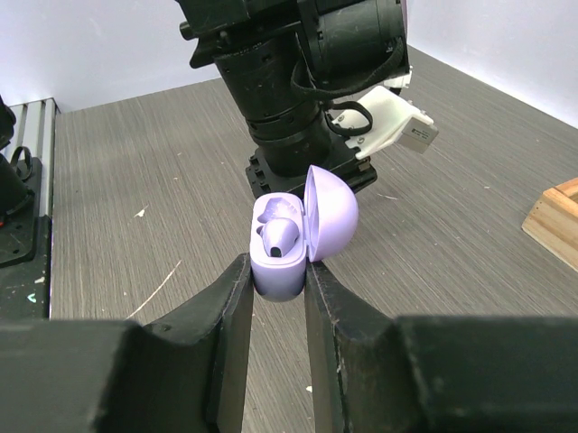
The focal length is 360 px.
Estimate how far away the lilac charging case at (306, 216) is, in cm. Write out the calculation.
Real size ≈ 4.6 cm
Edge pixels: (253, 272), (341, 181)
Size in pixels = √((341 - 253)² + (272 - 181)²) = 127 px
Distance = focal length · real size / size in pixels = 360 · 4.6 / 127 = 13.0 cm
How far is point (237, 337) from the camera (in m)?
0.094
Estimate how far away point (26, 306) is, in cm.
33.3
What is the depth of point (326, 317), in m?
0.082
